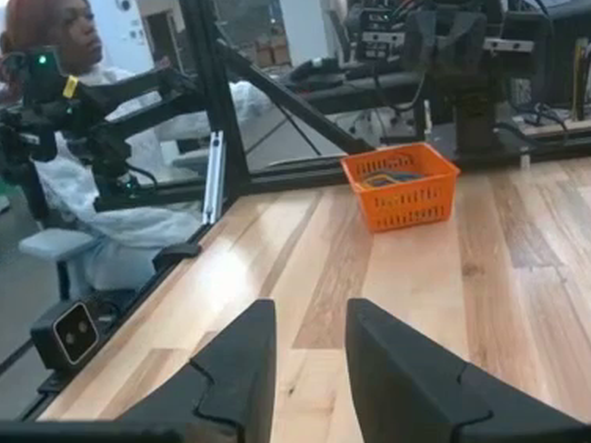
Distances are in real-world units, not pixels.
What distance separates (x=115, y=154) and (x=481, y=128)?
1.897ft

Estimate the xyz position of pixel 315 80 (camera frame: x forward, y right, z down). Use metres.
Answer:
(1.389, 0.050, -0.378)

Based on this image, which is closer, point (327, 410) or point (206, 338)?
point (327, 410)

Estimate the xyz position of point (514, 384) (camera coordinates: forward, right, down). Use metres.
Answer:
(0.332, 0.139, 0.104)

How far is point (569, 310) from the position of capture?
1.287 feet

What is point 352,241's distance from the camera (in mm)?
577

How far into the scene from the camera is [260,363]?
0.074 metres

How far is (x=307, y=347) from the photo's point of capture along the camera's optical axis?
40.8cm

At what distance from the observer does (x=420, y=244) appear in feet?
1.776

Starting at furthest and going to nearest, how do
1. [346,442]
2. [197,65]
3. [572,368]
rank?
1. [197,65]
2. [572,368]
3. [346,442]

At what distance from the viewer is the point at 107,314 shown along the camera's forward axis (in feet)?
1.670

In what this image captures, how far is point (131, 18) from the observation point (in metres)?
3.751

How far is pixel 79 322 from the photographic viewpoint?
44.0 cm

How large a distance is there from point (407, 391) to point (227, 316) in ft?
1.366

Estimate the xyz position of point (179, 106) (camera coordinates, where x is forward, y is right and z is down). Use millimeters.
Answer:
(772, -177, -176)

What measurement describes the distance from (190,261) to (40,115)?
355 mm

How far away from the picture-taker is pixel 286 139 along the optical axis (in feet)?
3.029

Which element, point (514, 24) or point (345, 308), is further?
point (514, 24)

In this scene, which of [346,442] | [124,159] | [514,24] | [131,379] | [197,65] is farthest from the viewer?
[124,159]

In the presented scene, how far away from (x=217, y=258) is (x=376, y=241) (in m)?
0.187

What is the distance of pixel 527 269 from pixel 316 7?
3.939m

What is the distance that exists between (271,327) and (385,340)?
2.0 centimetres
